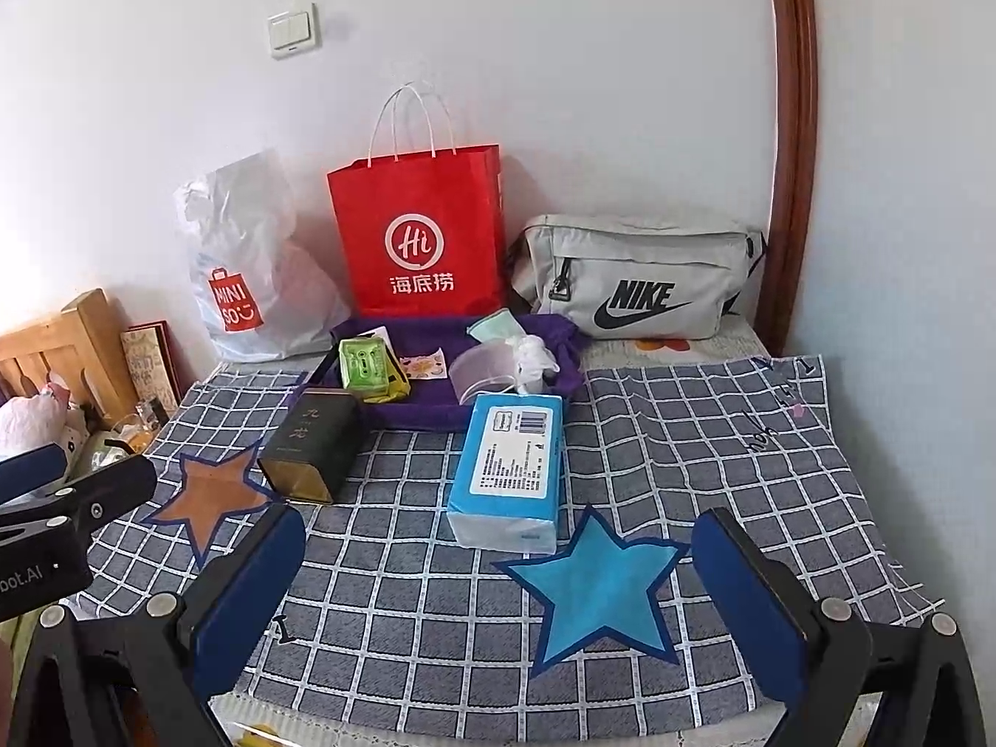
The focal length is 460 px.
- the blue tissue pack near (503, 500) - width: 0.089 m
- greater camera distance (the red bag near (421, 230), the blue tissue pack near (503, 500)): The red bag
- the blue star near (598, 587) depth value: 0.340 m
